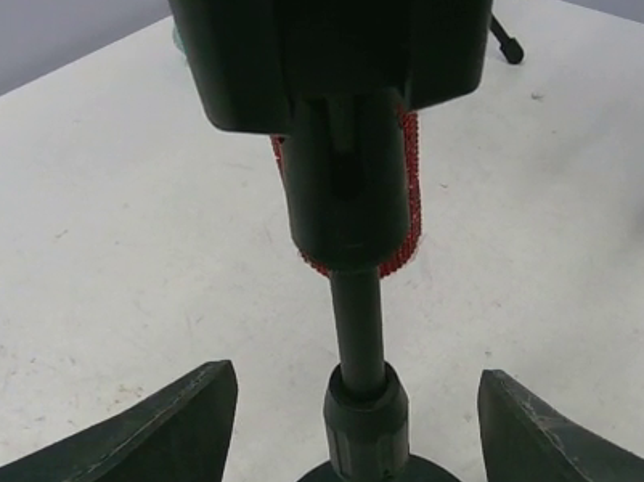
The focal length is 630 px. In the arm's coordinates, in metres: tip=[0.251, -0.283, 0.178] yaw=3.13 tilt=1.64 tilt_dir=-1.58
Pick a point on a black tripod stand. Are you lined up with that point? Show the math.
Black tripod stand: pixel (322, 28)
Where the gripper would land if lowered vertically: (353, 380)
Gap right in the image ≈ 0.001 m
Gap up in the image ≈ -0.020 m, after correcting for the viewing angle (in raw pixels, the point is above the landing spot)
Image right, in the arm's axes = (cos(yaw), sin(yaw)) = (cos(3.13), sin(3.13)) = (-1.000, 0.012)
Image up, in the arm's axes = (-sin(yaw), cos(yaw)) = (-0.012, -1.000)
Move = gap right × image right + gap up × image up = 0.001 × (-1.000, 0.012) + (-0.020) × (-0.012, -1.000) = (-0.001, 0.020) m
New position = tip + move = (0.251, -0.283) + (-0.001, 0.020) = (0.250, -0.263) m
Length of the move = √((-0.001)² + 0.020²) = 0.02002 m
Lined up (within 0.02 m)? 0.02002 ≥ 0.02, so no
